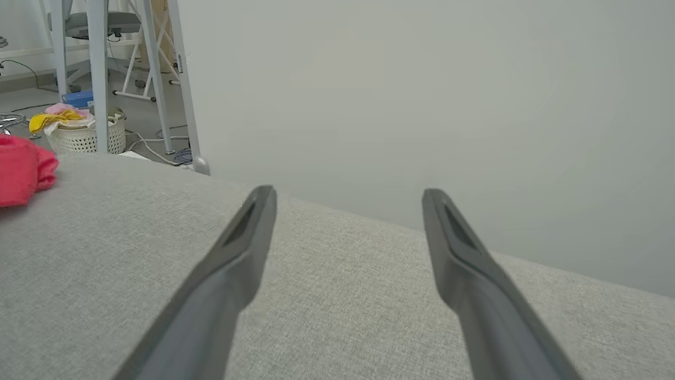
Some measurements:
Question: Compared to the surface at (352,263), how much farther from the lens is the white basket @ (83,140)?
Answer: 102 centimeters.

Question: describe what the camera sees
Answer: Two grey gripper fingers reach over a grey fabric surface beside a plain pale panel, with a red cloth at the left edge and a basket of items on the floor behind.

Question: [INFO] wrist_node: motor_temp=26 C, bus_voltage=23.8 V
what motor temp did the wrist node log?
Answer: The wrist node logged a motor temp of 26 C.

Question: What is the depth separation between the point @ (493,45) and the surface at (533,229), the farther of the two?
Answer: 7 centimeters.

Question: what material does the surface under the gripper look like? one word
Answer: Fabric

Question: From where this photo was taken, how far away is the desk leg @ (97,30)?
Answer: 101 centimeters.

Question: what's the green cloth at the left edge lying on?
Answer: It's red, on the grey fabric surface.

